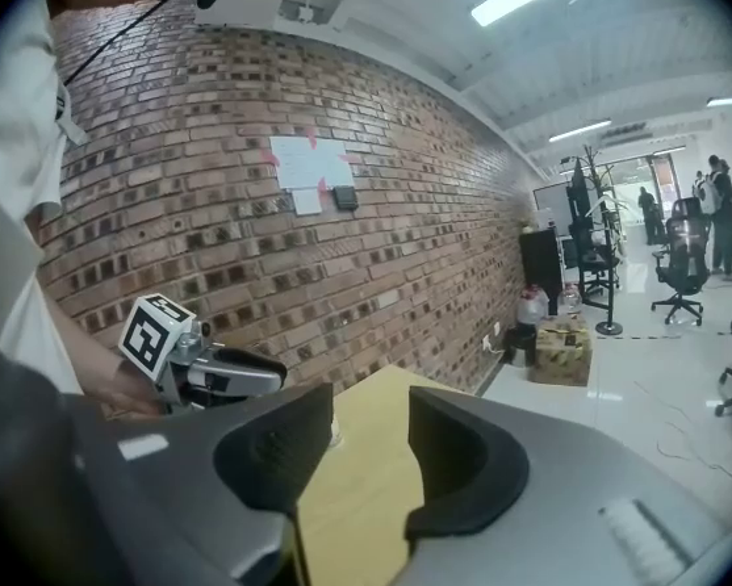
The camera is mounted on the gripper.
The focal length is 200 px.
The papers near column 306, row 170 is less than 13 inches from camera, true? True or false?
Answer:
false
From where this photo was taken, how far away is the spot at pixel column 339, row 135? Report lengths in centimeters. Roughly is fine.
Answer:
Looks like 70 centimeters.
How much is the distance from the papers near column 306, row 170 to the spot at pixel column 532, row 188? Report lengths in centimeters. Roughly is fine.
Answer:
Just about 441 centimeters.
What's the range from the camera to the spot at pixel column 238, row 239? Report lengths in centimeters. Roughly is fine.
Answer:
I'd estimate 52 centimeters.
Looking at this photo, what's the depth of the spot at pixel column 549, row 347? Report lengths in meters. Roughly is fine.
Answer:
Approximately 1.05 meters.
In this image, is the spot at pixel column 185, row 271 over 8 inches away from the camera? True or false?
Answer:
true
